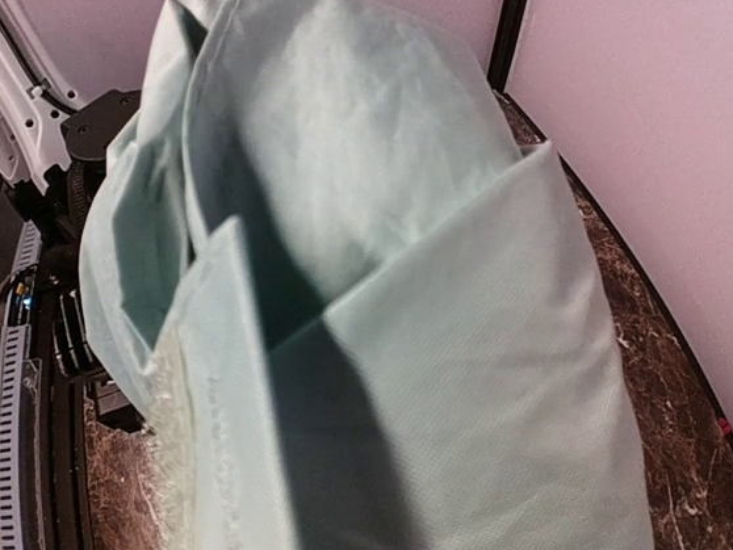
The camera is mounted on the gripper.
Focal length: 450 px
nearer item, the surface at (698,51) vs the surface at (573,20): the surface at (698,51)
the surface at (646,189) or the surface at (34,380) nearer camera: the surface at (34,380)
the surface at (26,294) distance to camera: 0.47 meters
